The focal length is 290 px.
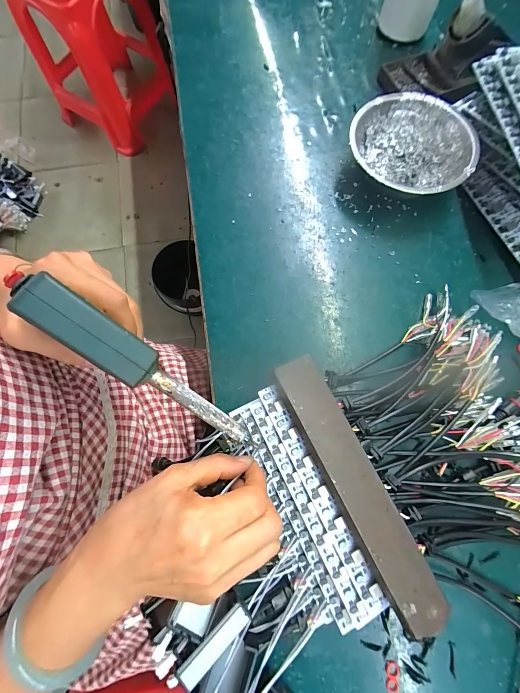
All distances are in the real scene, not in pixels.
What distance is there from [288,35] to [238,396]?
0.471m

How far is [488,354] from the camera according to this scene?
26.7 cm

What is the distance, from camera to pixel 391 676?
22.5cm

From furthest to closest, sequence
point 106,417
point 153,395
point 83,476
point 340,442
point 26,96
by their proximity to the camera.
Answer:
point 26,96, point 153,395, point 106,417, point 83,476, point 340,442

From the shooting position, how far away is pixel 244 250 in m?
0.312

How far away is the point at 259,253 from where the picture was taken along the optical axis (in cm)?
31.1

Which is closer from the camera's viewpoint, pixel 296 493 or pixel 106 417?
pixel 296 493

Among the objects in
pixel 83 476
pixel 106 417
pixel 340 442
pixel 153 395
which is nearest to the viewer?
pixel 340 442

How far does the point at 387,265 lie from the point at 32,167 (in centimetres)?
149.7

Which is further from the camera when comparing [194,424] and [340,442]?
[194,424]

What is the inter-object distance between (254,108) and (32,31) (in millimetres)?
1188

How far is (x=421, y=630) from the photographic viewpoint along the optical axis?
0.190m

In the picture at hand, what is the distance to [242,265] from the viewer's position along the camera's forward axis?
1.013 ft

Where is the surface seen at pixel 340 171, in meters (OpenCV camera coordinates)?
(0.093, -0.202, 0.335)

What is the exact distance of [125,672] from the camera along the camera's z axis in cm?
30.9

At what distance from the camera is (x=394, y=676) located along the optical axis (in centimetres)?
22.5

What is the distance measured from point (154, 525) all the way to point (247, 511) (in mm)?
56

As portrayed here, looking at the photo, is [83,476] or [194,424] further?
[194,424]

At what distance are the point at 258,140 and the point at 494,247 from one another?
11.34 inches

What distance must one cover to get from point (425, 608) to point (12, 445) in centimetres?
28.5

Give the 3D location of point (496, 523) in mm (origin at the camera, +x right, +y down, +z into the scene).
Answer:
(191, 143, 234)

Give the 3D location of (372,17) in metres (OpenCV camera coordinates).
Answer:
(0.150, -0.437, 0.386)

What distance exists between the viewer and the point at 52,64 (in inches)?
40.91
